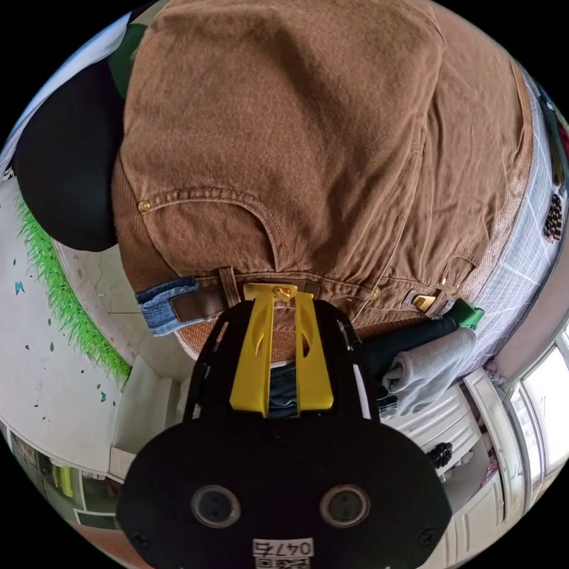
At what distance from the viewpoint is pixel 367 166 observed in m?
0.153

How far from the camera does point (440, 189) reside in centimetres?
19.7

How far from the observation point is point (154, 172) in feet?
0.483

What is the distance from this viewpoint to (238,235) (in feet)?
0.701

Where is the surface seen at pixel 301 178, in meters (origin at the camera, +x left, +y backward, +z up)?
(-0.016, -0.169, 0.109)

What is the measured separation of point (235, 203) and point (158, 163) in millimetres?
98

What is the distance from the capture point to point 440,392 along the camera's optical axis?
0.391m

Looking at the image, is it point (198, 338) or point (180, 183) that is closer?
point (180, 183)

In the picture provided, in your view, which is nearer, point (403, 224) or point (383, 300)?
point (403, 224)

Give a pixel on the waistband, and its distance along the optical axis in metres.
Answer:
(343, 287), 0.261 metres

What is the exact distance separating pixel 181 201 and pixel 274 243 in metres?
0.121

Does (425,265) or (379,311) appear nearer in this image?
(425,265)

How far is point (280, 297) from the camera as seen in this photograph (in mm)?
277

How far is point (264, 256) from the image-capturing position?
0.774ft

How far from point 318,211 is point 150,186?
19.4cm

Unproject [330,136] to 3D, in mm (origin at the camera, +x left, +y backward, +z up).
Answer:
(-43, -141, 145)

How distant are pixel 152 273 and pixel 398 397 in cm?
64.2

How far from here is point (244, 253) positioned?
0.231m
